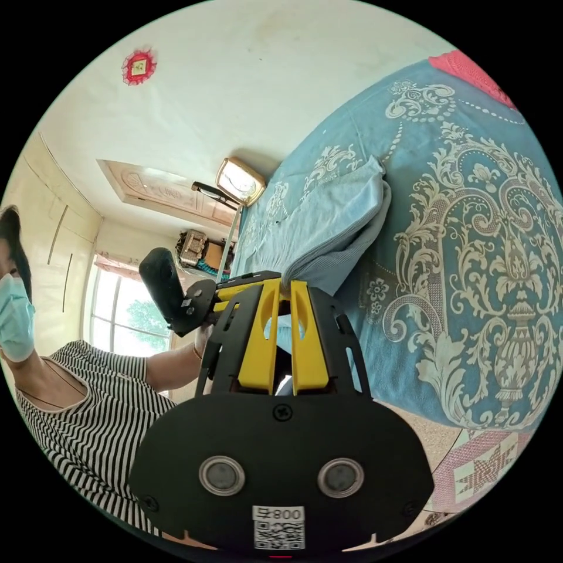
Q: Report the depth value at the spot at pixel [377, 375]. Tell me briefly.
A: The depth of the spot at pixel [377, 375] is 0.7 ft.
Q: What is the depth value of the spot at pixel [154, 230]? Use a full sentence.
A: The distance from the camera to the spot at pixel [154, 230] is 8.9 ft.
Q: Which is closer: the spot at pixel [150, 215], the spot at pixel [143, 350]? Use a full sentence.
A: Checking the spot at pixel [150, 215] against the spot at pixel [143, 350], the one with less depth is the spot at pixel [150, 215].
Q: Depth-wise, the spot at pixel [218, 221] or the spot at pixel [413, 305]: which comes first? Use a full sentence.
A: Of the spot at pixel [218, 221] and the spot at pixel [413, 305], the one in front from the camera's view is the spot at pixel [413, 305].
Q: Range to the spot at pixel [367, 295]? Use a full sentence.
A: Relative to the camera, the spot at pixel [367, 295] sits at a depth of 0.9 ft.
Q: If I drew a straight line from the spot at pixel [143, 350] to the spot at pixel [154, 230], how long would it be? Use a full sentence.
A: Between the spot at pixel [143, 350] and the spot at pixel [154, 230], the distance is 9.2 ft.
